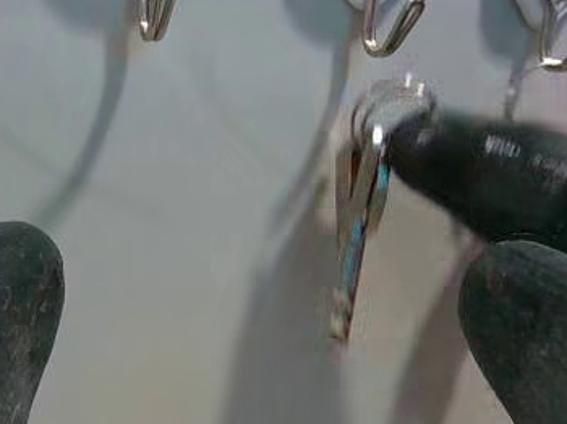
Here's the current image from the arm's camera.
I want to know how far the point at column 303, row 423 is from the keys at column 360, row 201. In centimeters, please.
Approximately 7.0 cm.
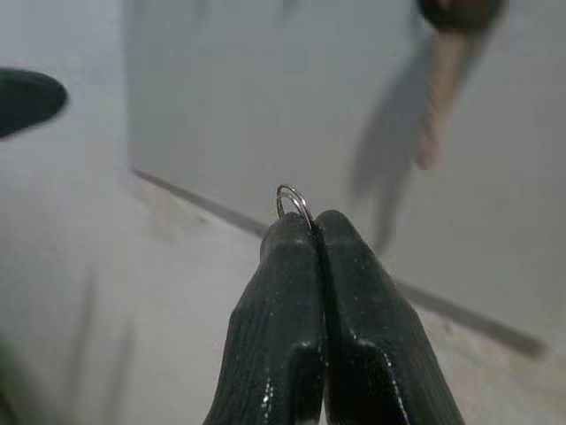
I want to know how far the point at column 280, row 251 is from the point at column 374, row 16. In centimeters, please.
Approximately 11.2 cm.
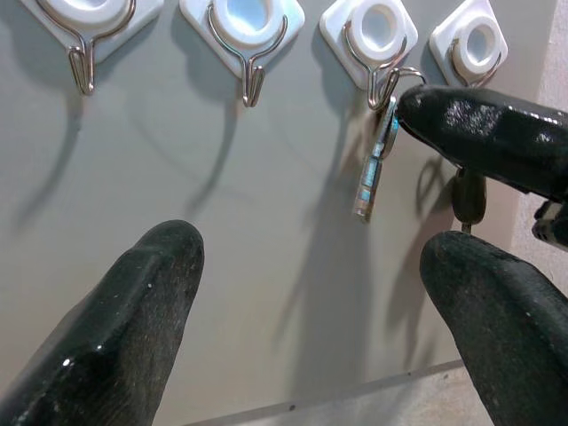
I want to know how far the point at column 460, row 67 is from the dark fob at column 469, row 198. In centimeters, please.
Approximately 6.7 cm.
